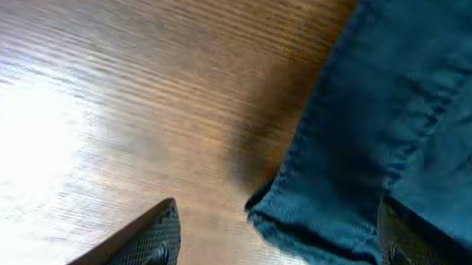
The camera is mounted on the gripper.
Query: Vertically, in the tool's frame, how far is it from the tool tip's line to the cloth @ (433, 128)? (Unit: inches)
Result: 0.8 inches up.
Query: Tell me if the cloth @ (433, 128) is further right than the fingers.
Result: Yep.
Query: What's the approach distance from the fingertips to the cloth @ (433, 128)? (Unit: inches)
Result: 0.9 inches.
